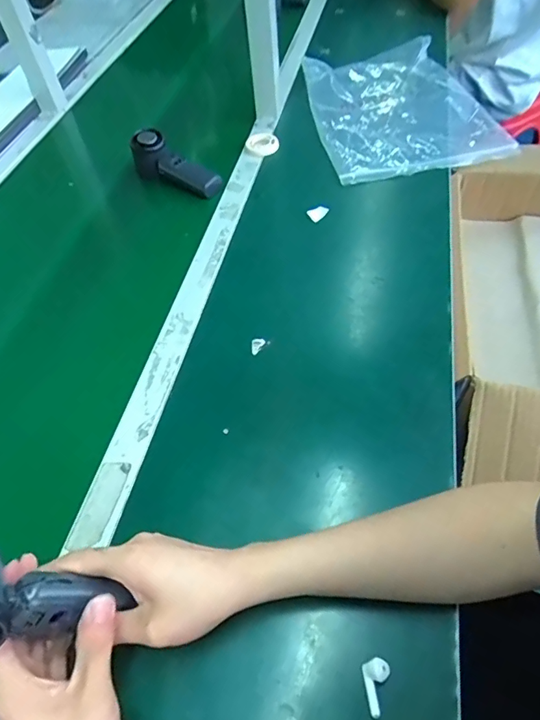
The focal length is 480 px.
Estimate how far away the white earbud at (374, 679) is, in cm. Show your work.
Endpoints: (368, 661), (378, 719)
True size ~ 4.5 cm
Size in the image = sqrt((378 - 368)**2 + (719 - 661)**2) = 59 px
Distance from the camera = focal length * true size / size in the image = 480 * 4.5 / 59 = 36.6 cm
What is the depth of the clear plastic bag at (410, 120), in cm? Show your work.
Endpoints: (335, 172), (514, 140)
True size ~ 32.6 cm
Size in the image = sqrt((514 - 335)**2 + (172 - 140)**2) = 182 px
Distance from the camera = focal length * true size / size in the image = 480 * 32.6 / 182 = 86.0 cm
